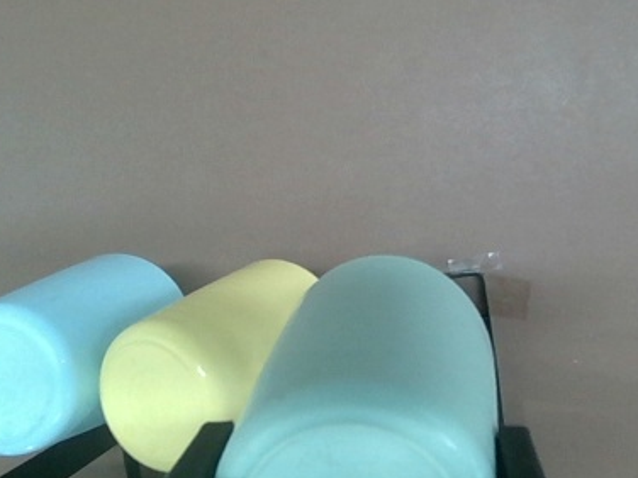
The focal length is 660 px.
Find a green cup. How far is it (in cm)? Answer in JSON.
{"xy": [357, 460], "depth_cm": 12.1}
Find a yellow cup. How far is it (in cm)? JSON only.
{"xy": [197, 361], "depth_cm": 23.1}
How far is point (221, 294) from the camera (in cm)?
27.1
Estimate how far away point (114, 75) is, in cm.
39.6
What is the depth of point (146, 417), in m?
0.24
